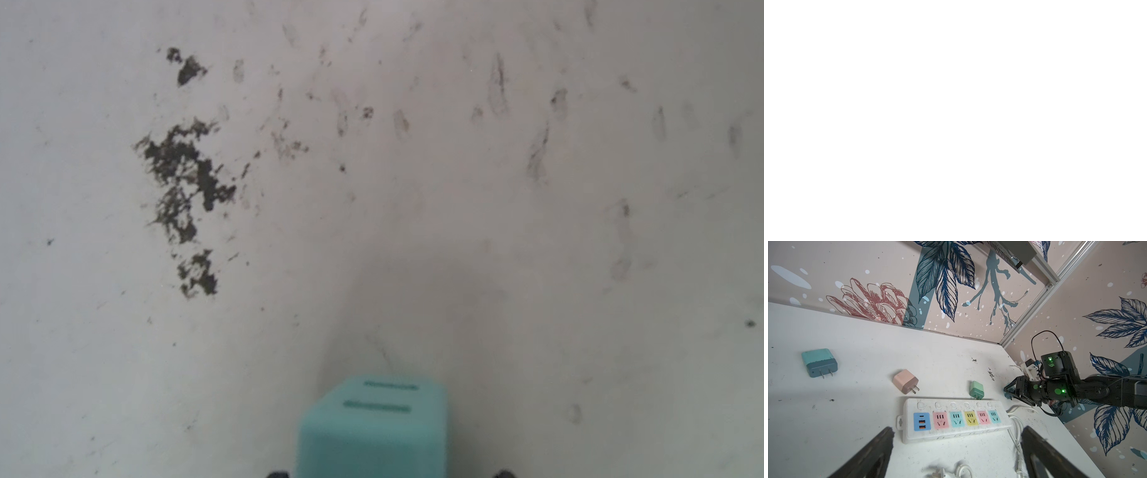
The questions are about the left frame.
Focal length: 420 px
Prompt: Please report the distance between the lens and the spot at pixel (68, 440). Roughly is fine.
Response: about 12 centimetres

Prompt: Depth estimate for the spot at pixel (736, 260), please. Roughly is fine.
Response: about 9 centimetres

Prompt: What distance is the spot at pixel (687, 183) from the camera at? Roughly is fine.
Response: about 10 centimetres

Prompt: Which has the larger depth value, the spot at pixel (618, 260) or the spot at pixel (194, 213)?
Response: the spot at pixel (194, 213)

